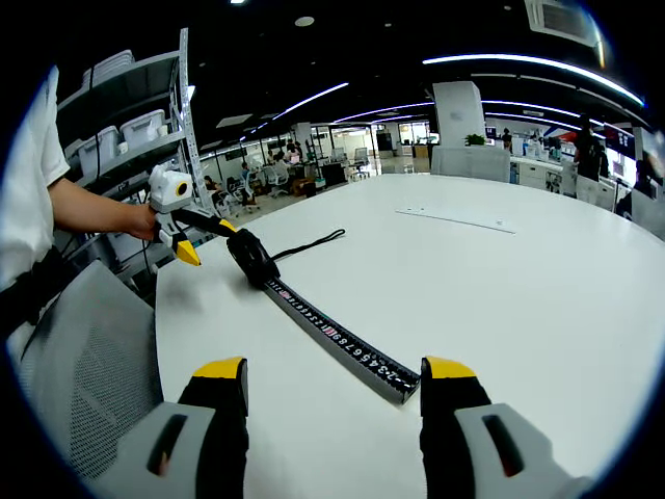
Distance (the surface at (364, 140), the surface at (261, 255)): 19.7 feet
the surface at (398, 322) depth: 0.7 feet
estimated 3D distance, the surface at (483, 131) to the surface at (342, 432): 18.1 feet
3D dist the surface at (398, 322) to the surface at (222, 176): 20.4 feet
camera depth of the surface at (483, 131): 11.3 feet
the surface at (364, 140)/the surface at (261, 255) farther from lens: The surface at (364, 140)
the surface at (342, 432) distance to camera: 0.4 feet
depth to the surface at (222, 176): 16.6 feet
